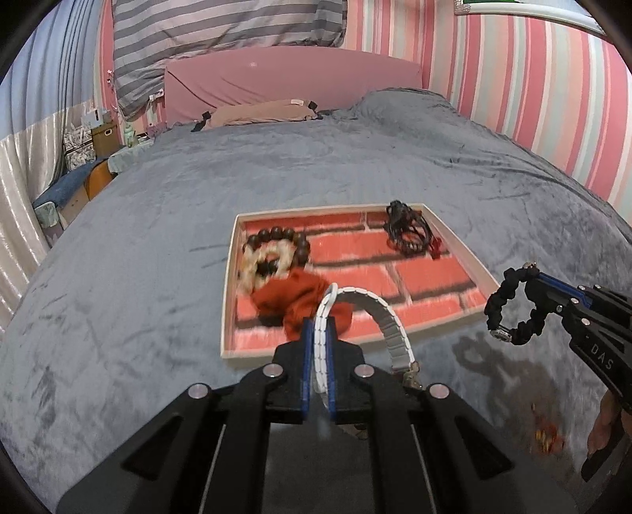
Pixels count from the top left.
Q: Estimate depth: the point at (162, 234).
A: ~37.0 cm.
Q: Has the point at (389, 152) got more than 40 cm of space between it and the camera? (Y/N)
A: Y.
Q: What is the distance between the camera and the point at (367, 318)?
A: ~25.9 cm.
